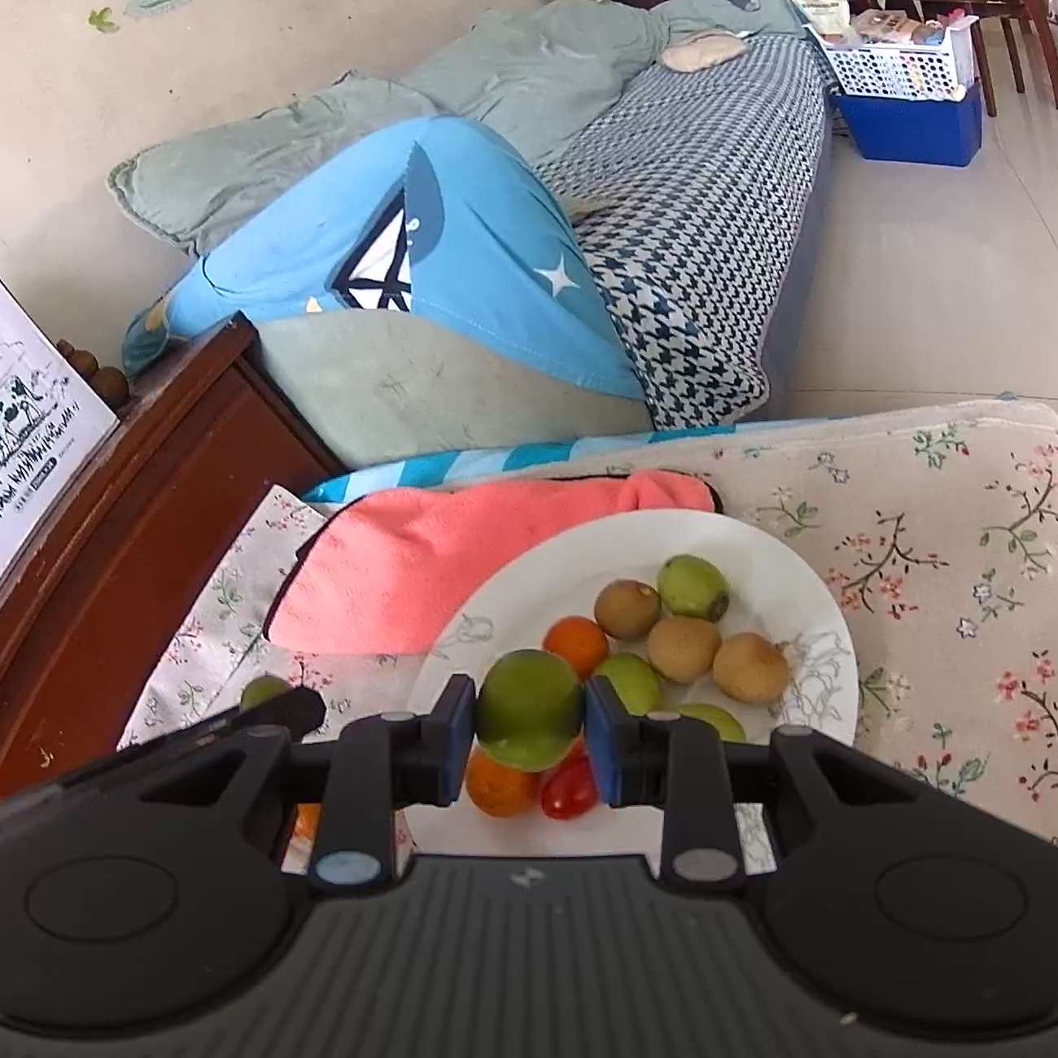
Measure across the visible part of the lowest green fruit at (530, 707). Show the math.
True span ≈ 2.7 cm
Edge pixels: (514, 767), (547, 652)
Apparent span = sqrt((547 - 514)^2 + (767 - 652)^2) = 120 px
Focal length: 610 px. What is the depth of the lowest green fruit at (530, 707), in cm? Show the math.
Distance = focal length * true span / apparent span = 610 * 2.7 / 120 = 13.7 cm
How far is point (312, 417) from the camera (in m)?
0.55
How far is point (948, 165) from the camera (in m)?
1.01
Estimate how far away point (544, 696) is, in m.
0.13
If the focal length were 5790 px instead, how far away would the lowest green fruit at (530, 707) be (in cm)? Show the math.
Distance = focal length * true span / apparent span = 5790 * 2.7 / 120 = 130.3 cm
